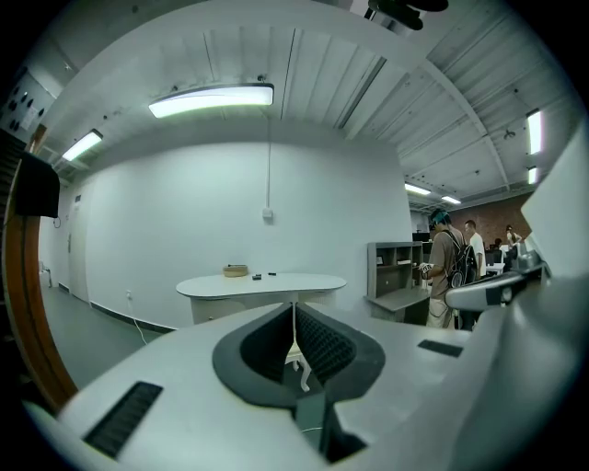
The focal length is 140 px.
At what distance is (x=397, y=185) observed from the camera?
173.2 centimetres

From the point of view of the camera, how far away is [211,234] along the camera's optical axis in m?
1.273

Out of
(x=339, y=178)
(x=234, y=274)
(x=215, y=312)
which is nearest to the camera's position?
(x=215, y=312)

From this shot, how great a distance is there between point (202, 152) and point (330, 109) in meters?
1.661

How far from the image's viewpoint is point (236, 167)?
1361mm

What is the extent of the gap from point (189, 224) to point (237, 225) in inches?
21.11

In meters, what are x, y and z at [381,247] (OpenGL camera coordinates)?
(0.979, -0.141, -1.420)

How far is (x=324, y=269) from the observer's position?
143.5 cm

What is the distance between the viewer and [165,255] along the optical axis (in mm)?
1167

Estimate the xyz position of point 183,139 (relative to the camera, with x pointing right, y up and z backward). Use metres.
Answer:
(-1.408, 1.223, -1.271)

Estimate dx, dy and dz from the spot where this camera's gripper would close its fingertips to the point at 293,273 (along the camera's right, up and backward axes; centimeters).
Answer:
(-2.3, -32.1, -122.0)

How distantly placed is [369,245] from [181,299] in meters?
2.170

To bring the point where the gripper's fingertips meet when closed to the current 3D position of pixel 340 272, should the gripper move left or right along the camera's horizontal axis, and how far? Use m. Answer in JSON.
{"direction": "right", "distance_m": 0.491}

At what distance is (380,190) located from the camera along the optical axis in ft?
5.435

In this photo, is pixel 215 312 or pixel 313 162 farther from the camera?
pixel 313 162

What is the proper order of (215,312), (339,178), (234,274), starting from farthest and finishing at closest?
(339,178) > (234,274) > (215,312)

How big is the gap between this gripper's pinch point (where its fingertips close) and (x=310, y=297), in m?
0.888

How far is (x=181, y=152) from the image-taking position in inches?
49.66

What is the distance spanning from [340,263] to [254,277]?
913 mm

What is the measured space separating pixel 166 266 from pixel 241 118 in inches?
78.39

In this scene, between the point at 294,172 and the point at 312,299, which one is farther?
the point at 294,172

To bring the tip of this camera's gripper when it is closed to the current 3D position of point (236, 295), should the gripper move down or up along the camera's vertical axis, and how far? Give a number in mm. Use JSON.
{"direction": "down", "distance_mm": 296}

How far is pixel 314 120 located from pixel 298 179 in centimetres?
97.8

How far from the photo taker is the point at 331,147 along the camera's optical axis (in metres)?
1.580

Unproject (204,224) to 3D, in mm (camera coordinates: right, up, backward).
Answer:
(-912, 107, -1268)

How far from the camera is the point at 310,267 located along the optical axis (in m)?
1.412
